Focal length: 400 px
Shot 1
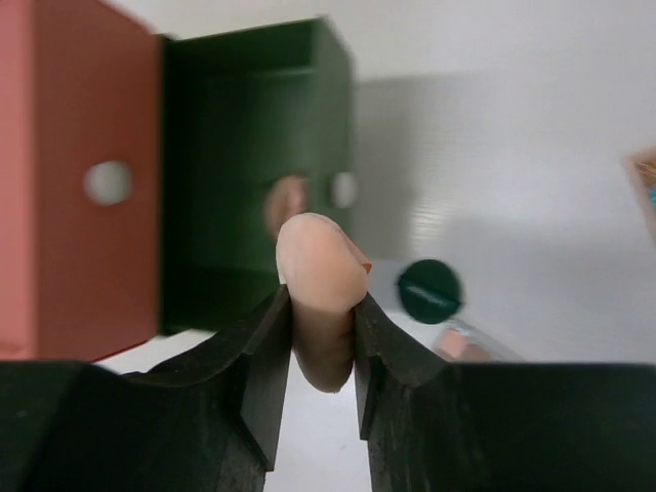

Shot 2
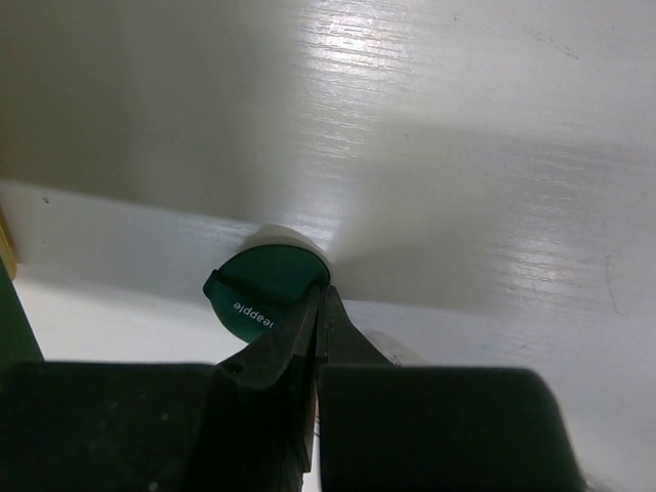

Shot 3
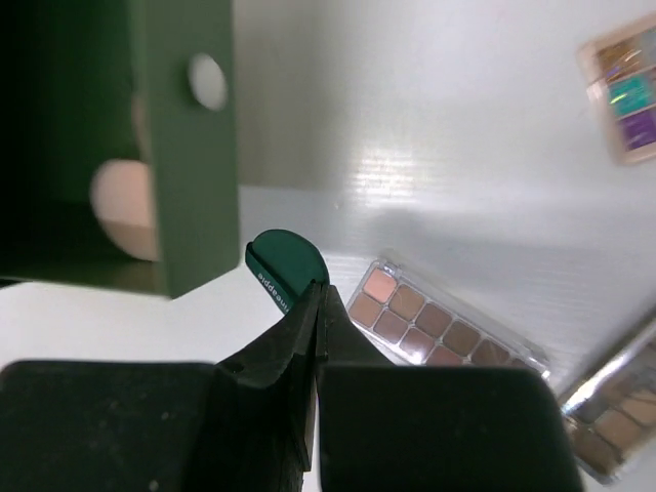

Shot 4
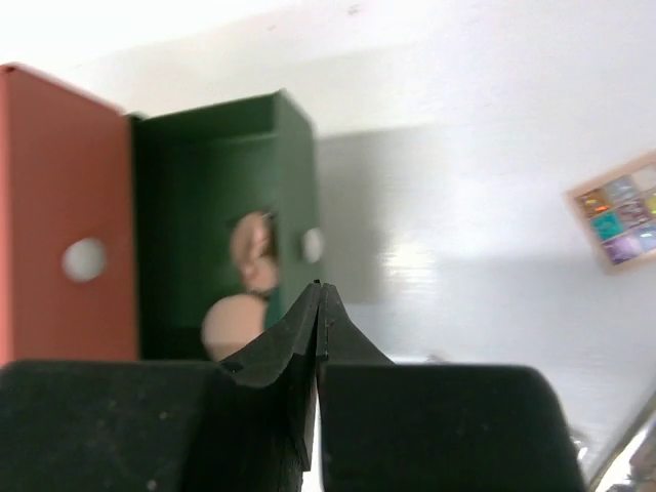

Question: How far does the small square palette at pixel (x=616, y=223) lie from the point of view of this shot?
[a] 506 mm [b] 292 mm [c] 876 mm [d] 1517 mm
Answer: b

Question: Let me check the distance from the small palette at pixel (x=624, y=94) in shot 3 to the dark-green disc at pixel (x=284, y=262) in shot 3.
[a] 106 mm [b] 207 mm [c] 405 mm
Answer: b

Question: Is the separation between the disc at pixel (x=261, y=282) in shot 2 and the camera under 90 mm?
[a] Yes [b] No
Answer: b

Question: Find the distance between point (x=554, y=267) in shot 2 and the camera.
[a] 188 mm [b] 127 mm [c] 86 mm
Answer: b

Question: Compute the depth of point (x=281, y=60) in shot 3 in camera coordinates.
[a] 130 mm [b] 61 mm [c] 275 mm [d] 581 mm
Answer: c

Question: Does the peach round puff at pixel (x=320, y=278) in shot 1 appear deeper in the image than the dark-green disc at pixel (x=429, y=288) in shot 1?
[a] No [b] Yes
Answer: a

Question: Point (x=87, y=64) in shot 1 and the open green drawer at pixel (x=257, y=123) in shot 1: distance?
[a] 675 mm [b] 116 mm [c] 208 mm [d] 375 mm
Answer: b

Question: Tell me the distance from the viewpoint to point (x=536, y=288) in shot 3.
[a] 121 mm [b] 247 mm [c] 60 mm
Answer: b

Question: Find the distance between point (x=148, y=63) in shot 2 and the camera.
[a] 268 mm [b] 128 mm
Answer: b

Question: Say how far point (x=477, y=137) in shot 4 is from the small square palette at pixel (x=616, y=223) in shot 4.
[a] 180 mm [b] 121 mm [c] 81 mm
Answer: b

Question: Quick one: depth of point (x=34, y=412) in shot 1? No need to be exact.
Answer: 31 mm

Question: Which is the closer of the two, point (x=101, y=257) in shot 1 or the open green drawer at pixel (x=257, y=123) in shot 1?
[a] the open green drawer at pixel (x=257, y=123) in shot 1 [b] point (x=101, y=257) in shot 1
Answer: b

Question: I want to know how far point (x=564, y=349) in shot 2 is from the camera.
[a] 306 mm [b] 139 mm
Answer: b

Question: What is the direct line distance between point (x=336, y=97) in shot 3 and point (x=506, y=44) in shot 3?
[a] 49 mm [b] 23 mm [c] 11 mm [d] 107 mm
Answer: d

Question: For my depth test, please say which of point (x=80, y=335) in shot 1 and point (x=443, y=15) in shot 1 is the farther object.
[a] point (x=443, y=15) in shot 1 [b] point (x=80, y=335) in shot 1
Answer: a

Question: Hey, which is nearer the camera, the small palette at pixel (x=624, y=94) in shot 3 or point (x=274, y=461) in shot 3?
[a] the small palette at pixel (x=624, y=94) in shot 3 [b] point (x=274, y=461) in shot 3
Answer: b

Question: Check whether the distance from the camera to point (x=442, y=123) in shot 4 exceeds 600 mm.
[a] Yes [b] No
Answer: b

